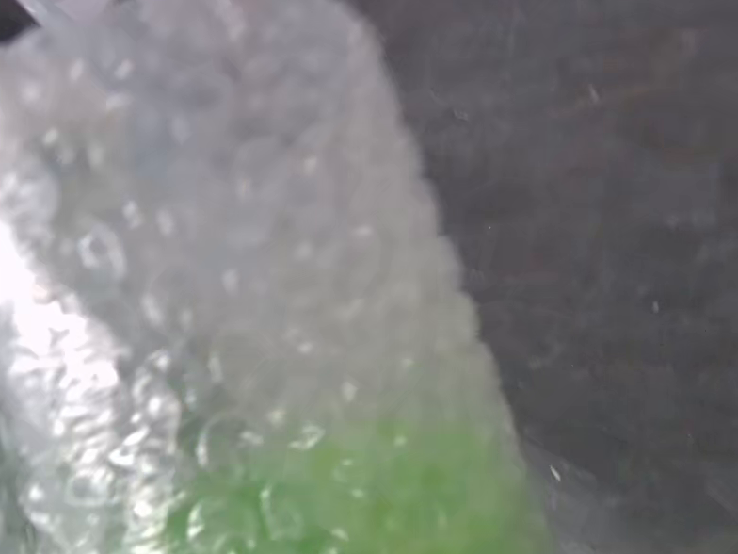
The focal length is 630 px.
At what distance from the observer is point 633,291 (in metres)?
0.271

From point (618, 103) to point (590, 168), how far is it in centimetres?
2.9

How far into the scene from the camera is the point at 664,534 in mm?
227

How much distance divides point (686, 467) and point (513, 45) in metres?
0.223

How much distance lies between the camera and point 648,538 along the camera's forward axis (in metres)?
0.229

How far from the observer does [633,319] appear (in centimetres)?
26.5

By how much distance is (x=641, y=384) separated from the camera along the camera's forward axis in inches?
9.97

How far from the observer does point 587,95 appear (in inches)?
12.72

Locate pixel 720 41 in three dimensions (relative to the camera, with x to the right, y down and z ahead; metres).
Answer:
(0.141, -0.086, 0.294)

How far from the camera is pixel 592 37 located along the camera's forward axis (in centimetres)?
33.5

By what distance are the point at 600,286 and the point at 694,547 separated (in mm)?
103

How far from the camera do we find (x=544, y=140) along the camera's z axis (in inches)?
12.88

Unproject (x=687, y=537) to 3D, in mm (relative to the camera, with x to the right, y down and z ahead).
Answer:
(109, 85, 222)

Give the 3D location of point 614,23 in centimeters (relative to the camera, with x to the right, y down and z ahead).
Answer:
(11.1, -10.7, 33.0)

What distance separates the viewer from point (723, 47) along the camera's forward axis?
29.2 cm
